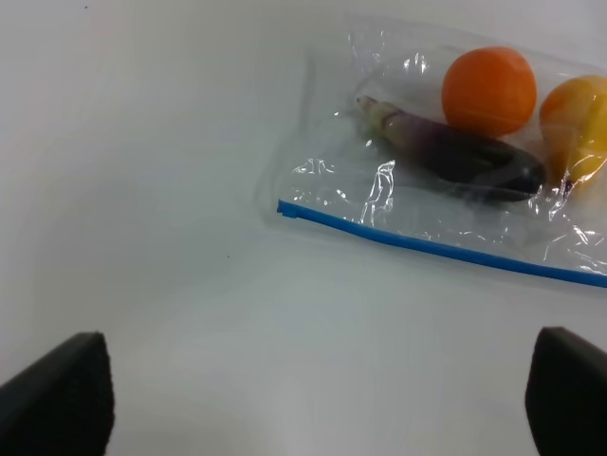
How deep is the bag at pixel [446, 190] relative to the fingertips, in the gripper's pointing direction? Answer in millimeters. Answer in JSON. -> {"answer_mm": 330}
